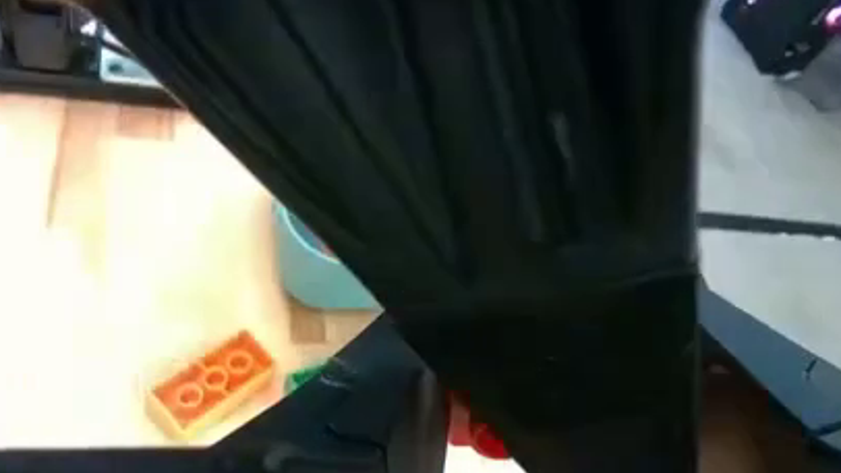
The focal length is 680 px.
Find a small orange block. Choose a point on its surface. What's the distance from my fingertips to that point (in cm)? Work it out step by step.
Where the fingertips would meet: at (566, 308), depth ≈ 10.9 cm
Small orange block: at (197, 397), depth ≈ 36.9 cm
Forward = object depth - fingertip depth = 36.9 - 10.9 = 26.0 cm
Right of the fingertips ≈ -17.7 cm
Down from the fingertips ≈ 9.3 cm
Total distance = √(forward² + right² + down²) = √(26.0² + (-17.7)² + 9.3²) = 32.8 cm
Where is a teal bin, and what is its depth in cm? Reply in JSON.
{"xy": [322, 283], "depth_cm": 42.4}
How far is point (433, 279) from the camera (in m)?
0.062
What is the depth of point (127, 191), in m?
0.453
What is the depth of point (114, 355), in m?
0.382
